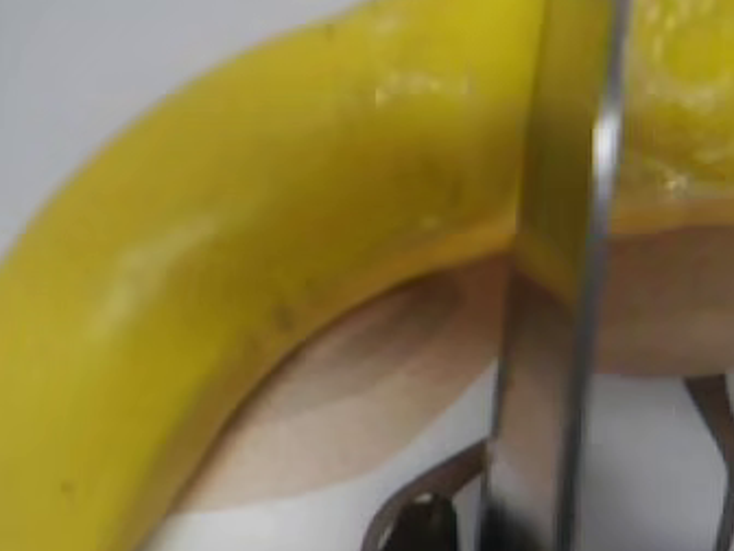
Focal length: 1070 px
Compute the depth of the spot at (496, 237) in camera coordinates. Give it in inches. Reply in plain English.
The camera is separated from the spot at (496, 237) by 5 inches.
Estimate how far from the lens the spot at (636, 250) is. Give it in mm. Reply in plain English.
From the viewpoint of this photo, the spot at (636, 250) is 142 millimeters away.
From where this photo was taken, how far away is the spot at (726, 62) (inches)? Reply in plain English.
Seen from the camera, the spot at (726, 62) lies at a depth of 4 inches.
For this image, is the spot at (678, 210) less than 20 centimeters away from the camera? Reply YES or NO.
YES
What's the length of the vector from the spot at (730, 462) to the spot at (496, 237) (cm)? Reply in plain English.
Measured in 3D, the distance from the spot at (730, 462) to the spot at (496, 237) is 5 centimeters.
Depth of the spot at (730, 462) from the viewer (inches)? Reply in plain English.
Measured from the camera, the spot at (730, 462) is 5 inches away.
